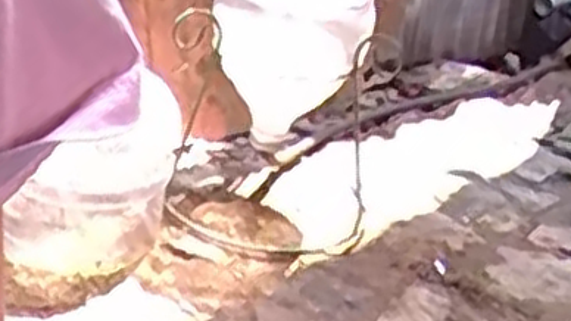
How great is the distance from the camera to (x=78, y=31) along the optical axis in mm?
294

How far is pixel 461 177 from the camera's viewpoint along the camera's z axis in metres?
1.85

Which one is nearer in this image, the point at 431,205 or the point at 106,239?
the point at 106,239

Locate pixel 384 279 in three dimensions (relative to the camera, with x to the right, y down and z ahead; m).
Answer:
(0.146, 0.175, 1.526)

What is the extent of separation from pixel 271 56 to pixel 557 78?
1.20 m

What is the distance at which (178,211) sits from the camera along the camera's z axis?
5.278 feet

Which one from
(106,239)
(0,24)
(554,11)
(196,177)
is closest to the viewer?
(0,24)

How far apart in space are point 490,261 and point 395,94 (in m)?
0.60

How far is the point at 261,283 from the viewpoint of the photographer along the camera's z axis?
1480 millimetres

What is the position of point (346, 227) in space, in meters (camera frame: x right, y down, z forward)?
(0.099, 0.110, 1.686)

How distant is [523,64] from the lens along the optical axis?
8.552 feet

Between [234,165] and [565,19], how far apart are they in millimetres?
1036

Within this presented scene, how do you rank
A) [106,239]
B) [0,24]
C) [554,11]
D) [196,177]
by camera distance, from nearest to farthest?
1. [0,24]
2. [106,239]
3. [196,177]
4. [554,11]

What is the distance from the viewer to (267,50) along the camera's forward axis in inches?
60.39

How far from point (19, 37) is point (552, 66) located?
7.768 feet

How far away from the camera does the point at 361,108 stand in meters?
2.16

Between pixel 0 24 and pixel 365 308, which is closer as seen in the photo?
pixel 0 24

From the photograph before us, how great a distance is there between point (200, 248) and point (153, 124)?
0.656 feet

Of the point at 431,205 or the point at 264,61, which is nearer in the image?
the point at 264,61

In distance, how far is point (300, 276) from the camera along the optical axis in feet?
4.95

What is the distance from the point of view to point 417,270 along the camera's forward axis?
61.78 inches

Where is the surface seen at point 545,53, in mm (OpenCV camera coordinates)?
(631, -260, 2520)

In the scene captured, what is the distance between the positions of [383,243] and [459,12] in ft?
2.87
